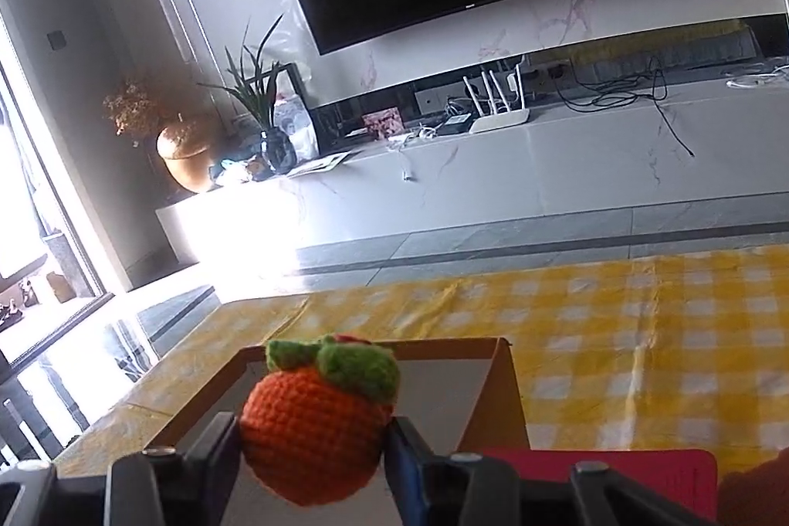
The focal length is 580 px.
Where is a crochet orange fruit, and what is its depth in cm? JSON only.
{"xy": [316, 421], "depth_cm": 12.9}
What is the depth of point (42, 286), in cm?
296.1
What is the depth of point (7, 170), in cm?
321.3
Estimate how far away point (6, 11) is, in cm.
204.2
